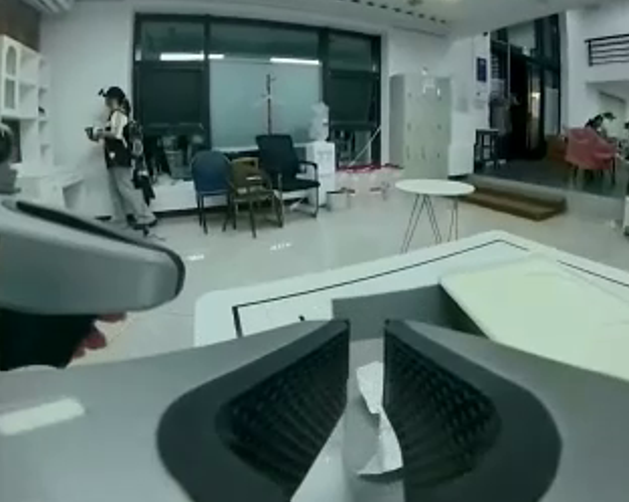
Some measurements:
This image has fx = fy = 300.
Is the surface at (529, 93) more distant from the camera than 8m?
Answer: nope
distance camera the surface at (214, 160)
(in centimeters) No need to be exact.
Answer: 308cm
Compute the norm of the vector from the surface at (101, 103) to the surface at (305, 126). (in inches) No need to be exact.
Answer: 102in
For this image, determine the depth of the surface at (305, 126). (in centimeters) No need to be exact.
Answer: 399cm
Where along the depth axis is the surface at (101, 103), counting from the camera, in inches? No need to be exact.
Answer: 116in
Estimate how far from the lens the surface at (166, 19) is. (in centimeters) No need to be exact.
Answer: 295cm
